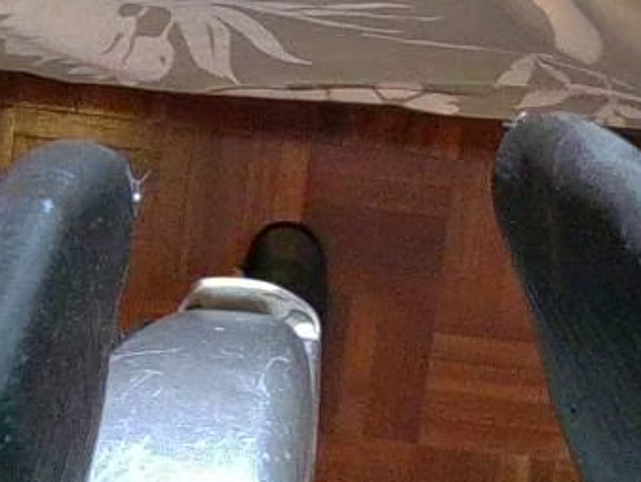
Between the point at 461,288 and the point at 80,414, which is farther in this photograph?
the point at 461,288

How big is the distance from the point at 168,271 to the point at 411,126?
0.254m

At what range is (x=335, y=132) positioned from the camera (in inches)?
26.65

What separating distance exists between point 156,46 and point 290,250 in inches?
9.92

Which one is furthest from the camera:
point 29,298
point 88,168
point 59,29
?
point 59,29

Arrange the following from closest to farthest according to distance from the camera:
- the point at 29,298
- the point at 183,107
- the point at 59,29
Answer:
the point at 29,298
the point at 59,29
the point at 183,107

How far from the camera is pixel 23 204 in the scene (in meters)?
0.072

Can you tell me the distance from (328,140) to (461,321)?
0.668 feet

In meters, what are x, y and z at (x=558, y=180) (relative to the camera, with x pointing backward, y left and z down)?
(-0.083, -0.026, -0.007)

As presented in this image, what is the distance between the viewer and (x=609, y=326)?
73 mm

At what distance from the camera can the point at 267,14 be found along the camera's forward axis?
0.381 meters

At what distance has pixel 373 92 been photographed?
516mm

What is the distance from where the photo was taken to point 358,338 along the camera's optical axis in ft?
2.281

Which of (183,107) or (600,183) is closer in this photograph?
(600,183)

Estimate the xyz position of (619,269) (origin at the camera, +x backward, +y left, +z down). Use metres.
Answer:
(-0.070, -0.028, 0.003)

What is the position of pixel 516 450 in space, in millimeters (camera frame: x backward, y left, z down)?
(-705, -181, 195)

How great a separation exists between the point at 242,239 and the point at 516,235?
596 mm

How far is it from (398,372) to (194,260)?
0.212 meters

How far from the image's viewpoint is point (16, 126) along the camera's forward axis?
0.666 m

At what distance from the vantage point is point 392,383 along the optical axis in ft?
2.294

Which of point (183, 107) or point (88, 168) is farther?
point (183, 107)

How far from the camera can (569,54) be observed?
38.2 cm
